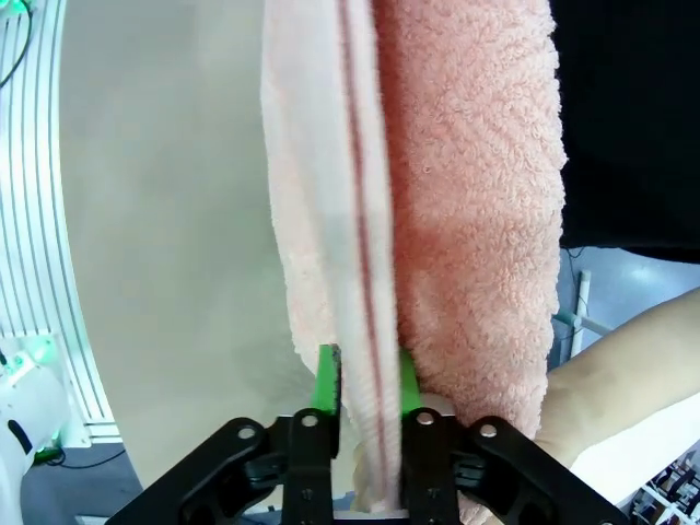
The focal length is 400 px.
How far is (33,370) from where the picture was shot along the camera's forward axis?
1.691ft

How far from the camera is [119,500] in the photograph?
1.488 metres

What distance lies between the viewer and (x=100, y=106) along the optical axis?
39.2 centimetres

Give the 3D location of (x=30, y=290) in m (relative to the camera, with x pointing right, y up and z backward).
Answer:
(-0.562, -0.036, -0.526)

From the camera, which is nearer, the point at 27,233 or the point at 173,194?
the point at 173,194

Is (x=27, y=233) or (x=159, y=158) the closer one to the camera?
(x=159, y=158)

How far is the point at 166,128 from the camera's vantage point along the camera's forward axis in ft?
1.385

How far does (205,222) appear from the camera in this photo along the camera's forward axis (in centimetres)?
45.9

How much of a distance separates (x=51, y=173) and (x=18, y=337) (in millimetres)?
305

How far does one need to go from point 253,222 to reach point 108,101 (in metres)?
0.248

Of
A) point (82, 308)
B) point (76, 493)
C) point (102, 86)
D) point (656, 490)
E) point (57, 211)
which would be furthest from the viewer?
point (656, 490)

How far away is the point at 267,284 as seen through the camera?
0.496 metres

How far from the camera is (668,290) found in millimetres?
2063

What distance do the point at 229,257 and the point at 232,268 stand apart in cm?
1.5

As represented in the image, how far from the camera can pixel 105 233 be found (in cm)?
42.8

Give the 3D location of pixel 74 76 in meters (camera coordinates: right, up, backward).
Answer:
(-0.353, 0.247, -0.371)

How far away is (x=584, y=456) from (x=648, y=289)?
178.0cm

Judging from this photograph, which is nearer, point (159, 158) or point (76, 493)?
point (159, 158)

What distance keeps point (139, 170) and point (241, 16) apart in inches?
9.05

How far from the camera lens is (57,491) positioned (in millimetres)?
1396

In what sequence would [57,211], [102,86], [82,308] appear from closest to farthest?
[102,86]
[82,308]
[57,211]

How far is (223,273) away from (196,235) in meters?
0.059

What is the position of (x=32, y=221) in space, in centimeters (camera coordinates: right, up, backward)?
(-53.8, 8.1, -50.6)
